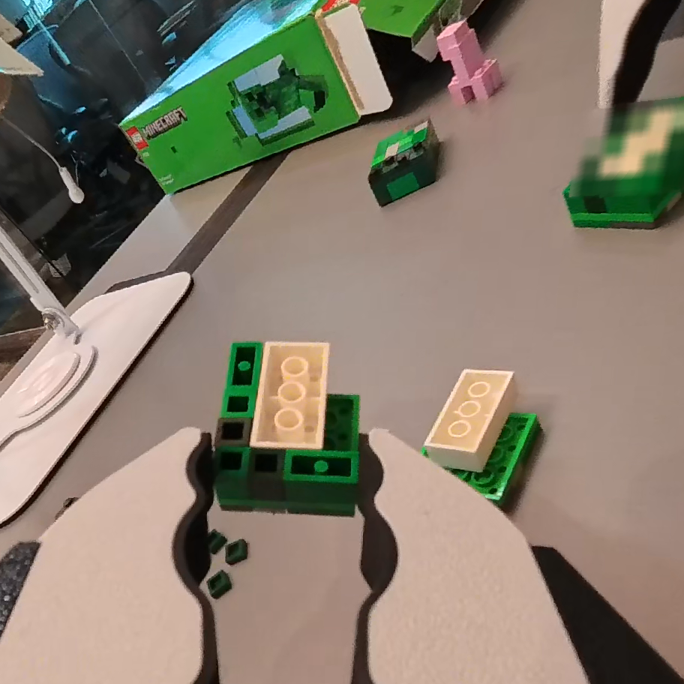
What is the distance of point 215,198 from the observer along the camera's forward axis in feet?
1.850

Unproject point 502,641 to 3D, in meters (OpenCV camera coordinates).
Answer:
(0.021, 0.039, 0.073)

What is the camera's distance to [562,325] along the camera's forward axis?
0.729 feet

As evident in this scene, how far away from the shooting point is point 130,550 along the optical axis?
8.4 centimetres

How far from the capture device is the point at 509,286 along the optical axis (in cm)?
25.5

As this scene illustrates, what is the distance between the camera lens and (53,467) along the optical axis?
337 mm

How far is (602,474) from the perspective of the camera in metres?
0.168

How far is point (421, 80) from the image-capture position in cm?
49.6

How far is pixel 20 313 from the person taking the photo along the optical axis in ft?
11.768

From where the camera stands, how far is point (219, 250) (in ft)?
1.521
